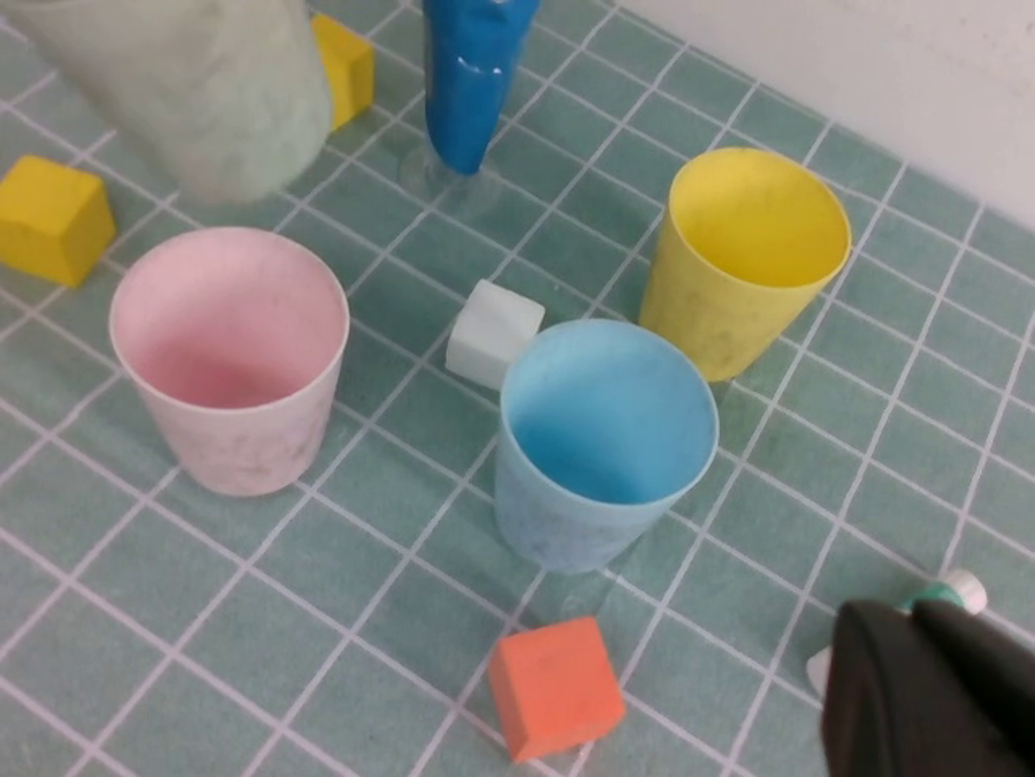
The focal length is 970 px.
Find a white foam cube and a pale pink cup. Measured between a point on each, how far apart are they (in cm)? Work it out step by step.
White foam cube: at (497, 322), depth ~ 44.0 cm
Pale pink cup: at (228, 324), depth ~ 38.7 cm
Gap across the image ~ 10.6 cm
Depth gap = 44.0 - 38.7 = 5.3 cm
Total distance = sqrt(gap across the image**2 + depth gap**2) = sqrt(10.6**2 + 5.3**2) = 11.9 cm
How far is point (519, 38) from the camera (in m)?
0.433
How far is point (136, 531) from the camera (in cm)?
40.0
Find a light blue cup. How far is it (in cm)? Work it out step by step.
Location: (608, 416)
Edges: (500, 525), (676, 349)
Apparent size = sqrt((676 - 500)**2 + (525 - 349)**2) = 249 px
Physical size ~ 10.4 cm
Depth = focal length * physical size / apparent size = 970 * 10.4 / 249 = 40.5 cm
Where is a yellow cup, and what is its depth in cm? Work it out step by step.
Location: (756, 233)
Edges: (670, 196), (798, 315)
Apparent size = sqrt((798 - 670)**2 + (315 - 196)**2) = 175 px
Physical size ~ 7.8 cm
Depth = focal length * physical size / apparent size = 970 * 7.8 / 175 = 43.2 cm
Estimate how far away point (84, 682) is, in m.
0.367
